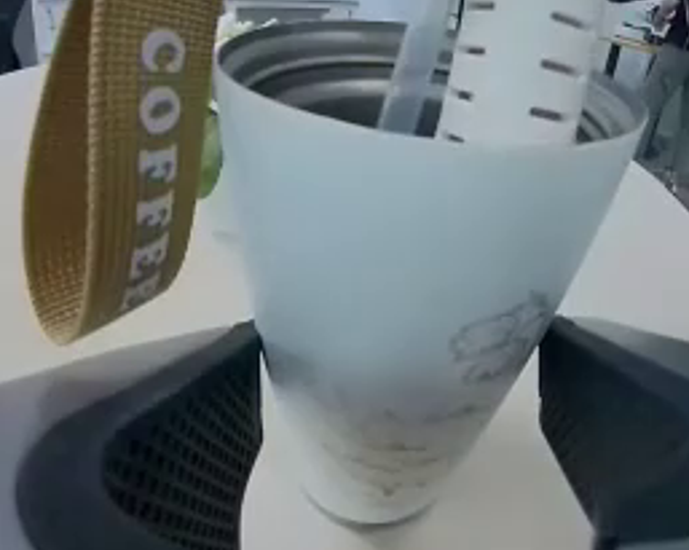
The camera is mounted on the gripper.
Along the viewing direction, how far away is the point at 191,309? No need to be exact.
0.25 metres
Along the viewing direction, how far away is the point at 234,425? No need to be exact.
0.09 metres
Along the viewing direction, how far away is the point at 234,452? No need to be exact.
0.09 metres
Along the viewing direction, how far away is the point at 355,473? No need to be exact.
0.12 metres
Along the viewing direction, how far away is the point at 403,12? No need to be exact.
2.53 metres
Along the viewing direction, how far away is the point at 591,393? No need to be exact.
0.07 metres
